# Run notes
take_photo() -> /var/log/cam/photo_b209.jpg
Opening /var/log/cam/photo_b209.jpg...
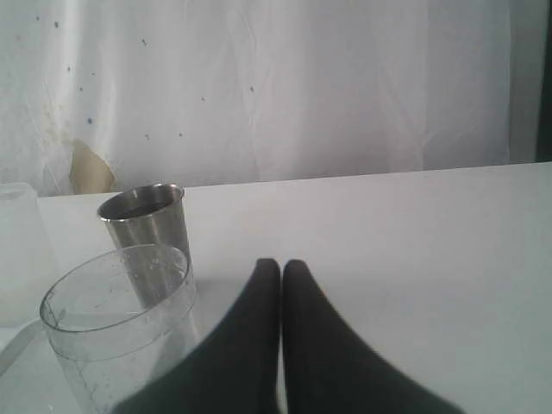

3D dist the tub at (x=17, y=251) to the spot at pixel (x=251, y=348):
49 centimeters
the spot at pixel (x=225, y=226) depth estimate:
66 centimeters
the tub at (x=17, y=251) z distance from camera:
47 centimeters
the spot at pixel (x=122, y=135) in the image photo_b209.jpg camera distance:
94 centimeters
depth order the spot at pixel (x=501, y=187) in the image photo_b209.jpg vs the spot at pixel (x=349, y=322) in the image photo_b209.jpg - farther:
the spot at pixel (x=501, y=187) in the image photo_b209.jpg
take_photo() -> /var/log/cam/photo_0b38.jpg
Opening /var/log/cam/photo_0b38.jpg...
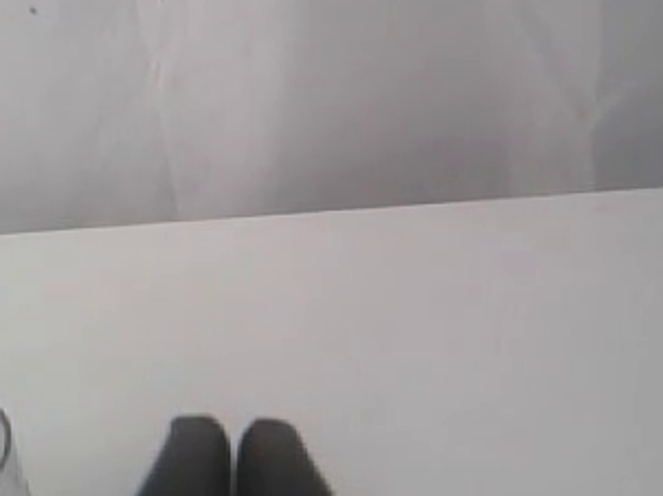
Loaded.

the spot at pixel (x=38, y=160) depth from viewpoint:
90 centimeters
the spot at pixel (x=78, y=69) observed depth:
86 centimeters
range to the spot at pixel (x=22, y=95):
88 centimeters
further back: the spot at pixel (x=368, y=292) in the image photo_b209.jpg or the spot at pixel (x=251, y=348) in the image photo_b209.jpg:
the spot at pixel (x=368, y=292) in the image photo_b209.jpg
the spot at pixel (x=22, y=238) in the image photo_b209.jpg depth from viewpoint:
48 centimeters
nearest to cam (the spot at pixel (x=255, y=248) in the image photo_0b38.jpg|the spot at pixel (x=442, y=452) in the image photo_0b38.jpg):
the spot at pixel (x=442, y=452) in the image photo_0b38.jpg
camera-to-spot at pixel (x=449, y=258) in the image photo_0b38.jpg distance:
69 centimeters
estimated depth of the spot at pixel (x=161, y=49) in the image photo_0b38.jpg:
85 centimeters
